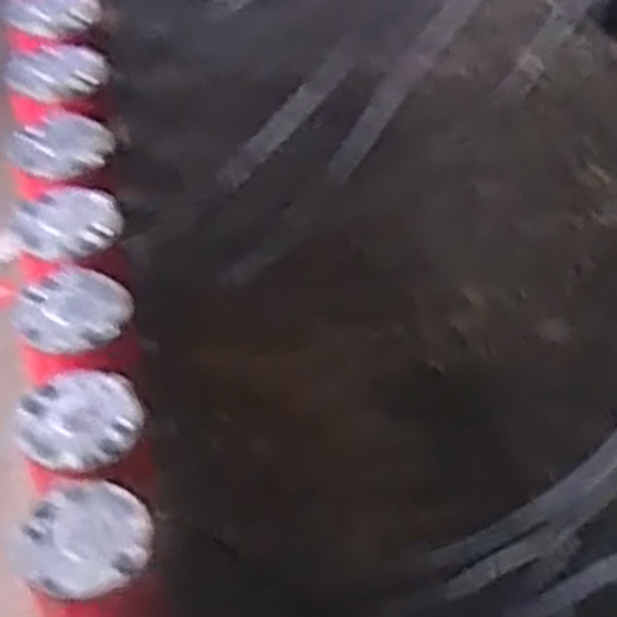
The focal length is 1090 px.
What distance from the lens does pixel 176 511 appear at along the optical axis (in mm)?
790

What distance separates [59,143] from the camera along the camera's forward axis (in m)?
0.881

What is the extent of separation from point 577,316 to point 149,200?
1.411 ft

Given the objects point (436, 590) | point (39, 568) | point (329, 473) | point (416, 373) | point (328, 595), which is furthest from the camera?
point (416, 373)

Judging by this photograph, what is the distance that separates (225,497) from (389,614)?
0.676 feet

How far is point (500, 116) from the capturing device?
1.223m

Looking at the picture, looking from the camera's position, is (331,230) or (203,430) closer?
(203,430)

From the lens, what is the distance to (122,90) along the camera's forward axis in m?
1.237

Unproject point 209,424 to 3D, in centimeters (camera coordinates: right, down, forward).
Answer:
(-7.9, 9.2, 86.0)

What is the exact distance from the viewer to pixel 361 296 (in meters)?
1.013

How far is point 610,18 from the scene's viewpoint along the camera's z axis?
0.670m

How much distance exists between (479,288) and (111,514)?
1.765 ft

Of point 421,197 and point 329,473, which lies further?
point 421,197

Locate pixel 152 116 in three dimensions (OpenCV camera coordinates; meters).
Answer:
(-0.173, -0.211, 1.208)

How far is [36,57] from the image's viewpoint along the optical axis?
0.958m

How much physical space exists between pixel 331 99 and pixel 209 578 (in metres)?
0.415

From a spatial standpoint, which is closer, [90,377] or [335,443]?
[90,377]

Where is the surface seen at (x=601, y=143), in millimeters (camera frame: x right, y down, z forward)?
(302, -169, 1177)

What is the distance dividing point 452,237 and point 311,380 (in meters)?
0.255

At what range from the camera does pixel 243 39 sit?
3.842 feet

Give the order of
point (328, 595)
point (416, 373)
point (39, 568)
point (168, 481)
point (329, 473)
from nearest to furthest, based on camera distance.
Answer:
point (39, 568), point (328, 595), point (168, 481), point (329, 473), point (416, 373)

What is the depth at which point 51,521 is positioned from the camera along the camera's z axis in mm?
612

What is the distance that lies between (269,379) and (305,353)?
0.051 meters
